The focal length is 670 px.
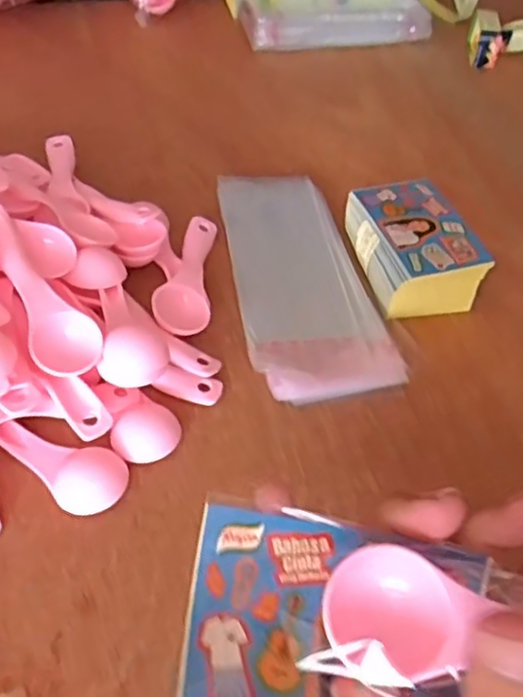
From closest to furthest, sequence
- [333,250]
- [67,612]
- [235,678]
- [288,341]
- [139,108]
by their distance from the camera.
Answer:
[235,678] → [67,612] → [288,341] → [333,250] → [139,108]

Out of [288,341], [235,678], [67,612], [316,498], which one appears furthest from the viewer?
[288,341]

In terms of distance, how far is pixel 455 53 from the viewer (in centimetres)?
74.7

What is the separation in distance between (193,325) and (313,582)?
0.766ft

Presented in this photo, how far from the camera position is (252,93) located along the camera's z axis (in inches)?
25.78

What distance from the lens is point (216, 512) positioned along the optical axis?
0.217 meters

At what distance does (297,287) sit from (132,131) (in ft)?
0.822

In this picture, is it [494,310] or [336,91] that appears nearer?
[494,310]

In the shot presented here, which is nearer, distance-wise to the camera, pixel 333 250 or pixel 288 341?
pixel 288 341

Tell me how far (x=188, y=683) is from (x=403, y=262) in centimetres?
30.4

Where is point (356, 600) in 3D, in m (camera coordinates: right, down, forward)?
(0.028, 0.075, 0.204)

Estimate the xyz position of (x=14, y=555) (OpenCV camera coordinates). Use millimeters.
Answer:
(-118, 99, 332)

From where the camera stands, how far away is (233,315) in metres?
0.441

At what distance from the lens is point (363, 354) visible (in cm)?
41.6

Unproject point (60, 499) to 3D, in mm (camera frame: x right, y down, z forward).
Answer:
(-101, 76, 348)

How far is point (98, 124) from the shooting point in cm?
60.5

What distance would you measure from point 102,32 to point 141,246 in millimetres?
397

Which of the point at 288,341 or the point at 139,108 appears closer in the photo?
the point at 288,341

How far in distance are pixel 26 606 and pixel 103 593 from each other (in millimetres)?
34

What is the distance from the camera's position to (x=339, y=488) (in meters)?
0.365

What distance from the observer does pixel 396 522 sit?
21.8 cm

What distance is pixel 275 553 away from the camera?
8.51 inches

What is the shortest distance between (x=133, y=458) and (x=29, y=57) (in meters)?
0.501
